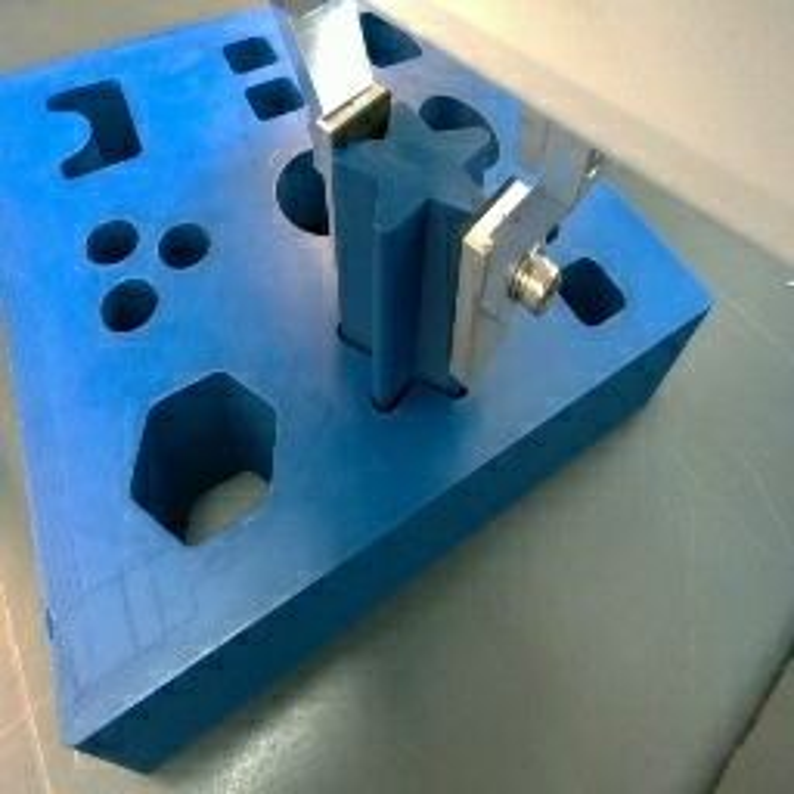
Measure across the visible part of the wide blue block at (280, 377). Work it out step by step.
Physical span: about 23.8 cm
Edge pixels: (46, 65), (422, 566)
Apparent span = sqrt((422 - 46)^2 + (566 - 65)^2) = 626 px
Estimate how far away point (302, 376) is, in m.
0.158
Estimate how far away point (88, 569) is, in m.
0.126
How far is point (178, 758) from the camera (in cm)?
14.6
